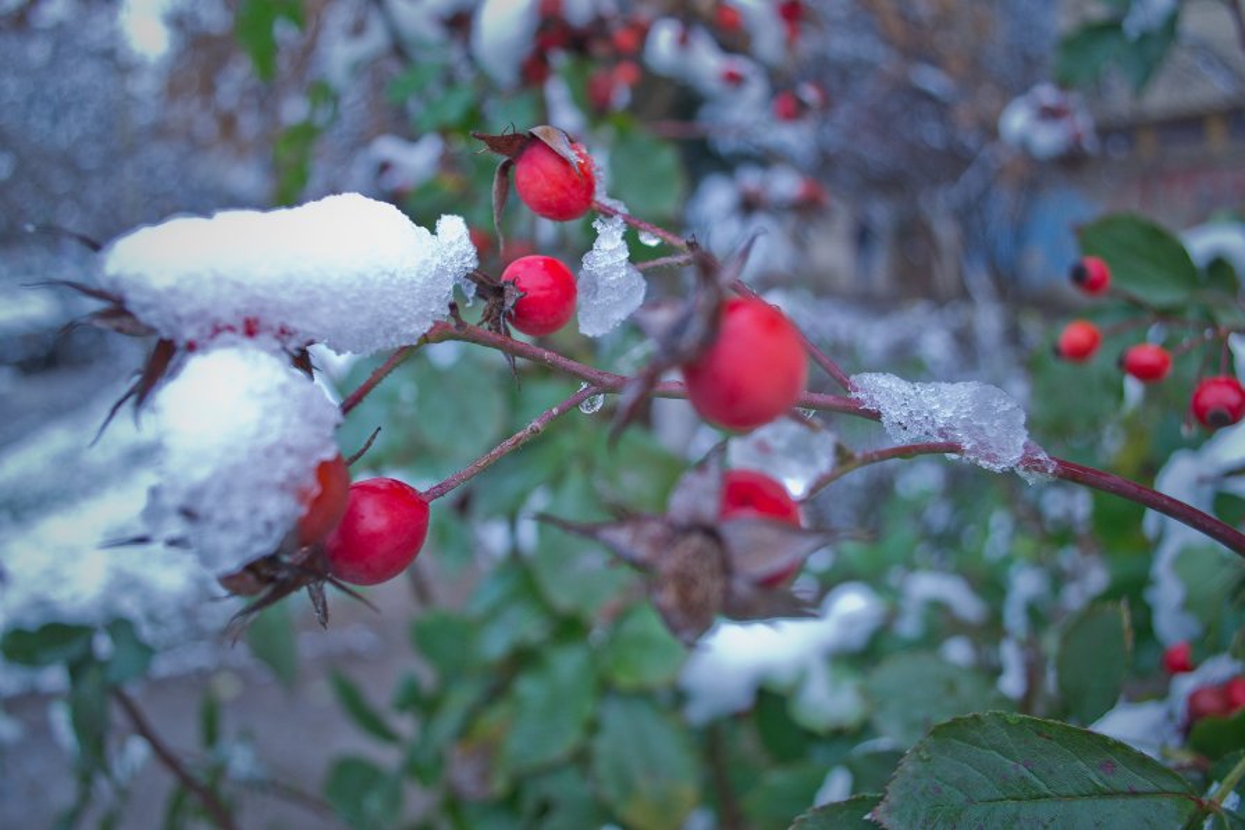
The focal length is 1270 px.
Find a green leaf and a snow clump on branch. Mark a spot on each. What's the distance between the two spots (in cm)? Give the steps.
Green leaf: pixel (1031, 779), depth ≈ 15.4 cm
Snow clump on branch: pixel (292, 274), depth ≈ 13.6 cm
Offset across the image ≈ 10.4 cm
Depth offset = 15.4 - 13.6 = 1.8 cm
Distance = sqrt(offset across the image^2 + depth offset^2) = sqrt(10.4^2 + 1.8^2) = 10.6 cm
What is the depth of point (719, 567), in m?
0.127
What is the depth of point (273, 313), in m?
0.135
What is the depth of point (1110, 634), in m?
0.210
